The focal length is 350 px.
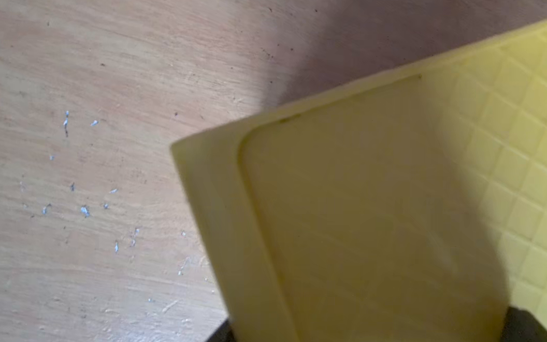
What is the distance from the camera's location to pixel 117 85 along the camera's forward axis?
0.305m

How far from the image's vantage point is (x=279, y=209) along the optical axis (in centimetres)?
8.2

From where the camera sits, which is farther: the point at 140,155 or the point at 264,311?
the point at 140,155

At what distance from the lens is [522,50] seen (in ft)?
0.253

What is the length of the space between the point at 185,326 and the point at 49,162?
0.153 metres

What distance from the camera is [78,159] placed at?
309mm

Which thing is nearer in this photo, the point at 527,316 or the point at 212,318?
the point at 527,316

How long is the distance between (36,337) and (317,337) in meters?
0.301

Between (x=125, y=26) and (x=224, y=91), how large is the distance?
8.4 cm

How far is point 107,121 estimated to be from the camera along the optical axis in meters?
0.307

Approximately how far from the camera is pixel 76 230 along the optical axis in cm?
31.4

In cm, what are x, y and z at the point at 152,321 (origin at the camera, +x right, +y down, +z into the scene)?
(-8.6, 10.6, 31.8)

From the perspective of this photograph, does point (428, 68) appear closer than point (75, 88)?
Yes

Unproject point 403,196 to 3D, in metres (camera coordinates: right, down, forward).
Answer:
(0.032, 0.006, 0.081)

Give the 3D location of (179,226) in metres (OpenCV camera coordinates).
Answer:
(-0.068, 0.039, 0.311)

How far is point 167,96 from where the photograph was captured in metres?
0.304

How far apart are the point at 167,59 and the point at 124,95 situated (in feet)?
0.131

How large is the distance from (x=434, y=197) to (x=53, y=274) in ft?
1.014

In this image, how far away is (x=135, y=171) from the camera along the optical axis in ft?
1.014

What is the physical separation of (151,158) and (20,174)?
8.4 centimetres

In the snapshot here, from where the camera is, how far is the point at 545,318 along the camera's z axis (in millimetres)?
83
